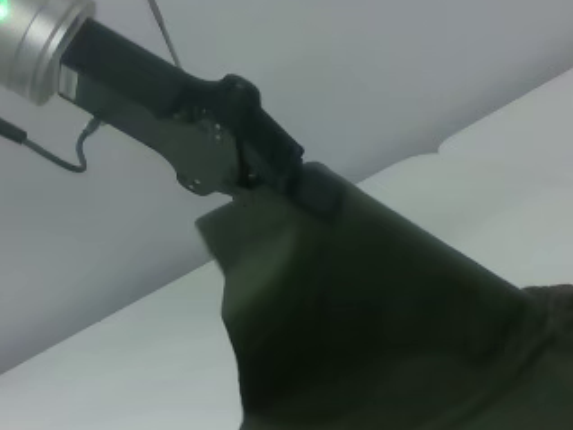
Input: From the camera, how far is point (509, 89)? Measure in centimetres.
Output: 96.3 centimetres.
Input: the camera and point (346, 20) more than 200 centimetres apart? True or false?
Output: False.
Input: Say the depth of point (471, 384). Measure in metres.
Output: 0.536 metres.
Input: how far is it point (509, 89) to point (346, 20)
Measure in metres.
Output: 0.168 metres.
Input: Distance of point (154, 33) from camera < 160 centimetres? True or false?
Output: True.
